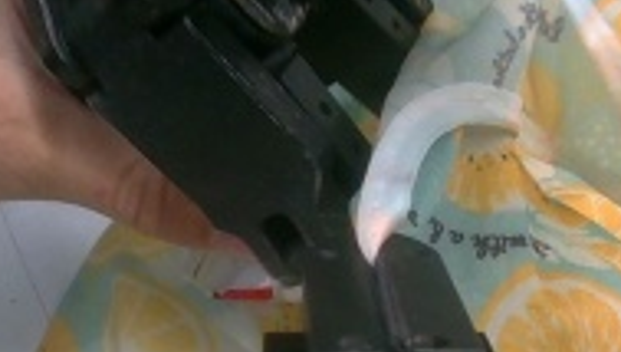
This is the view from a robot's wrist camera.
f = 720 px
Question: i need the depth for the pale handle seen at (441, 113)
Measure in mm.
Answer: 140 mm

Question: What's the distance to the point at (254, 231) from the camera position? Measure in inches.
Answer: 4.7 in

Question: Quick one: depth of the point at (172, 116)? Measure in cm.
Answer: 12.2 cm

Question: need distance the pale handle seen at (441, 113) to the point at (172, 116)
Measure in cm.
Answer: 5.2 cm

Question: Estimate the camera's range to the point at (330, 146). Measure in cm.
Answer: 11.5 cm

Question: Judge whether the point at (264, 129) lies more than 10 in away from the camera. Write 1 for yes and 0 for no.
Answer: 0

